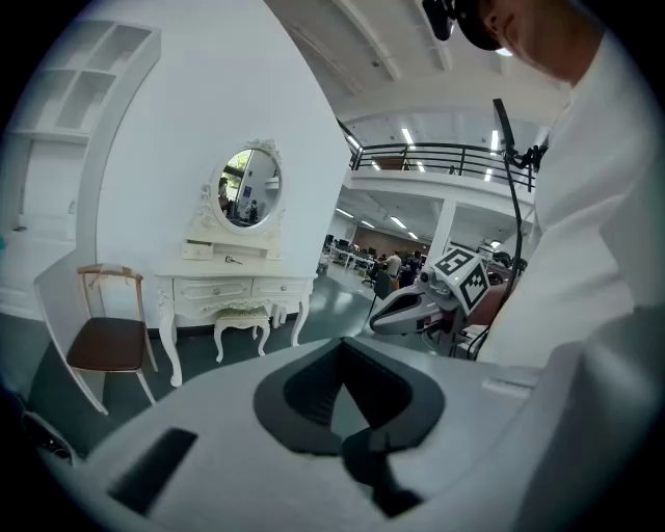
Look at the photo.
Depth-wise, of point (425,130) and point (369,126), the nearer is point (425,130).
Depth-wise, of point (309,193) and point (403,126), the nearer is point (309,193).
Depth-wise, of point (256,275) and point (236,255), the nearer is point (256,275).
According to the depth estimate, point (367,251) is 23 ft from the camera.
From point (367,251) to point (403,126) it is 16 ft.
